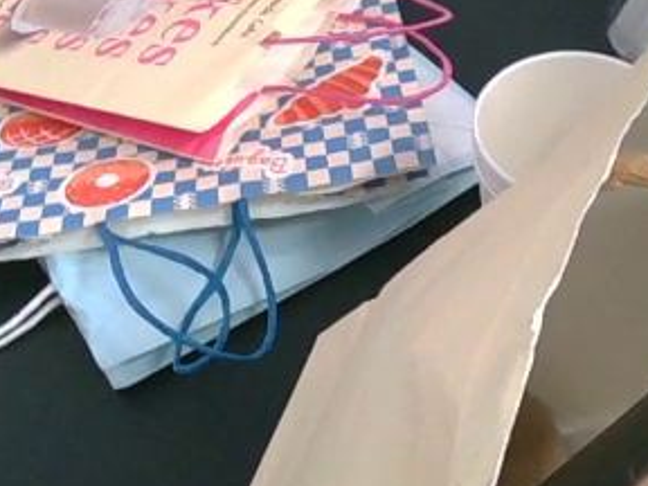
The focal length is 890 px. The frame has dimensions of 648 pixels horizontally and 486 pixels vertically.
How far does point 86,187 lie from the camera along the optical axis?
0.50 meters

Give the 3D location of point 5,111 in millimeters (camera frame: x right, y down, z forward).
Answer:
(-190, -78, 566)

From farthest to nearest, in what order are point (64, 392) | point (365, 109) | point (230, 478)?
point (365, 109) > point (64, 392) > point (230, 478)

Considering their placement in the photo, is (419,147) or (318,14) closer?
(419,147)

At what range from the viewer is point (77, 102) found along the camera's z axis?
517mm

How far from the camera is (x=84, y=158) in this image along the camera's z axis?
0.52 meters

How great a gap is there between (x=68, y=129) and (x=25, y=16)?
0.327 feet

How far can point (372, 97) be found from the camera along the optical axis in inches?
20.00

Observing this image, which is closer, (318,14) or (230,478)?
(230,478)

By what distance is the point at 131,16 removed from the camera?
56.7 cm

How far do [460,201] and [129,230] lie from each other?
183 mm

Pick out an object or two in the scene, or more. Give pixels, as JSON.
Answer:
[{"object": "tan paper bag", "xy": [361, 455]}]

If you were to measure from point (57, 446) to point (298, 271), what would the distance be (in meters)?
0.15

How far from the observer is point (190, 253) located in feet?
1.57

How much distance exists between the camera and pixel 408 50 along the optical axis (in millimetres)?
534

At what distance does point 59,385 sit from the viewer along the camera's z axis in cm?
46.1

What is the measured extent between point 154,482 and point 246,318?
97 millimetres

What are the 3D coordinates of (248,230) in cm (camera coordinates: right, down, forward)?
(-3.7, -0.6, 46.3)
